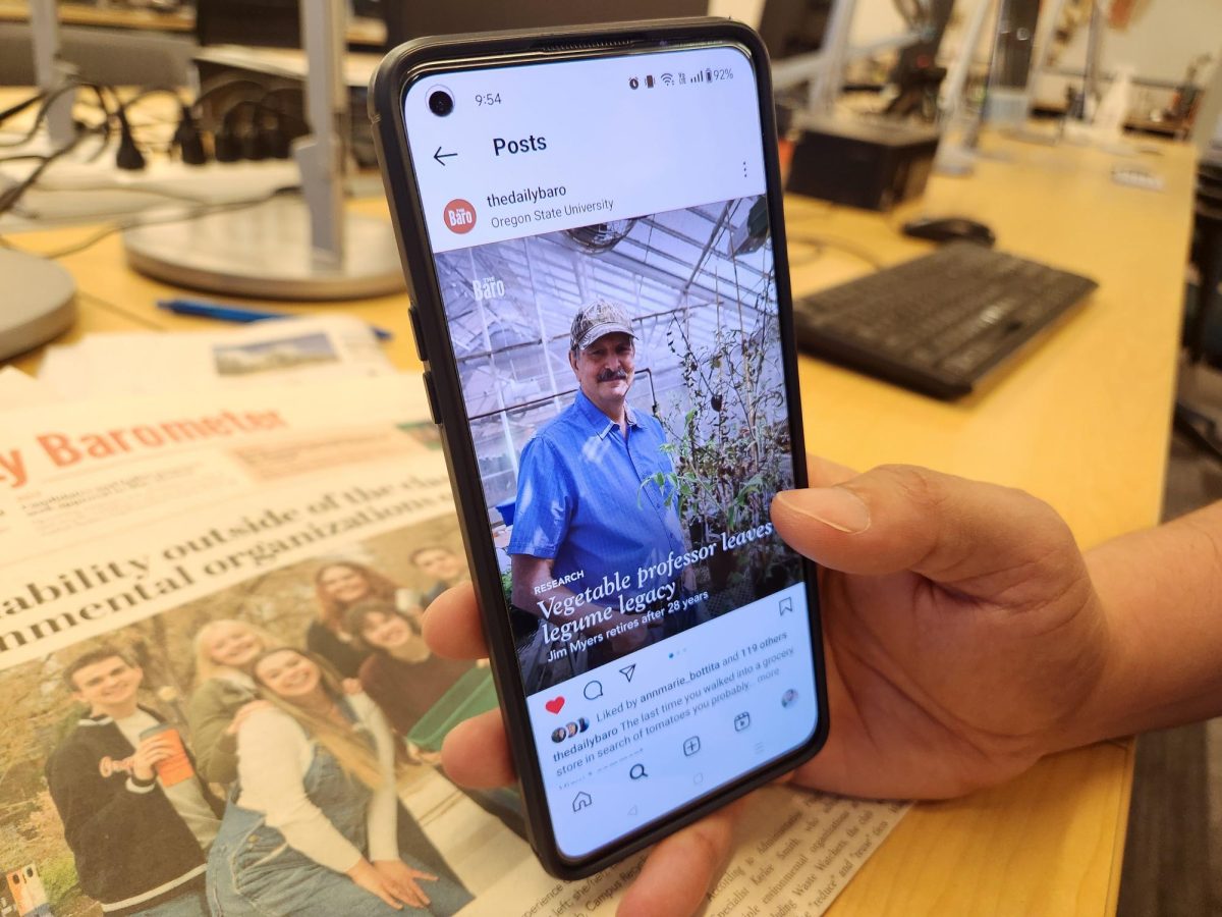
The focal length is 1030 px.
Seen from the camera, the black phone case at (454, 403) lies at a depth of nineteen centimetres.
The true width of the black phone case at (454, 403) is seven centimetres.
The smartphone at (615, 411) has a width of seven centimetres.
